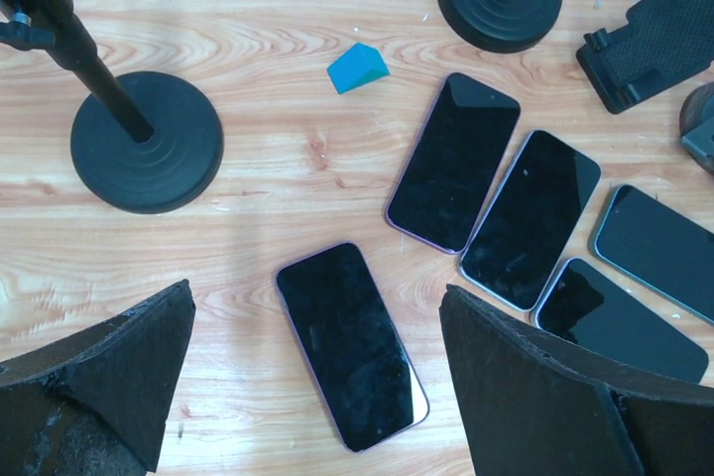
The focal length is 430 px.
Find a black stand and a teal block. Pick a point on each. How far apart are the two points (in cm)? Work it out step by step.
Black stand: at (661, 45), depth ≈ 32.9 cm
Teal block: at (357, 67), depth ≈ 34.5 cm
Offset across the image ≈ 23.6 cm
Depth offset = 34.5 - 32.9 = 1.6 cm
Distance = √(offset across the image² + depth offset²) = √(23.6² + 1.6²) = 23.7 cm
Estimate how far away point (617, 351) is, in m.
0.340
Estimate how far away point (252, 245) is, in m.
0.332
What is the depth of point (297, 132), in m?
0.350
